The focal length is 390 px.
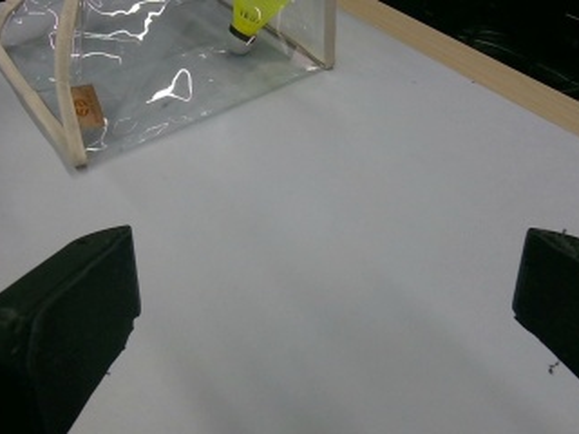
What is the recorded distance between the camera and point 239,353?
0.207 m

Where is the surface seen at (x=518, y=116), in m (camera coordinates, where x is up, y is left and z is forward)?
(0.089, -0.203, 0.345)

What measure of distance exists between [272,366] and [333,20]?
29.3 centimetres

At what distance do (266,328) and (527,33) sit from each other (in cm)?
195.7

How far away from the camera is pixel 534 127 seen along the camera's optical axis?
1.106ft

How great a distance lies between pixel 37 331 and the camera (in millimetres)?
56

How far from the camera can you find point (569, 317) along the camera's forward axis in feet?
0.246

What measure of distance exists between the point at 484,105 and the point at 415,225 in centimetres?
16.5

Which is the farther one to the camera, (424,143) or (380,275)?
(424,143)

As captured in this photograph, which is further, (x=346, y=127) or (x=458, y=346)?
(x=346, y=127)

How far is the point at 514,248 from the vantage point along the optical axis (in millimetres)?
258

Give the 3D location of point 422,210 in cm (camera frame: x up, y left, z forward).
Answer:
(0.4, -9.3, 27.4)

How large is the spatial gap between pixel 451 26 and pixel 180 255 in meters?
1.833

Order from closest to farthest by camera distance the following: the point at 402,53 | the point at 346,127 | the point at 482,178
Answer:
the point at 482,178 → the point at 346,127 → the point at 402,53

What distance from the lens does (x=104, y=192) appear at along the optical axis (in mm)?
272

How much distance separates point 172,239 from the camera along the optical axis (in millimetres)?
250

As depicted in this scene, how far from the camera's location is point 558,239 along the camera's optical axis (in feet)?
0.260

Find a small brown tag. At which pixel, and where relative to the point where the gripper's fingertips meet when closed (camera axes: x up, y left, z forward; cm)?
(89,107), offset (8.6, 15.5, 17.4)
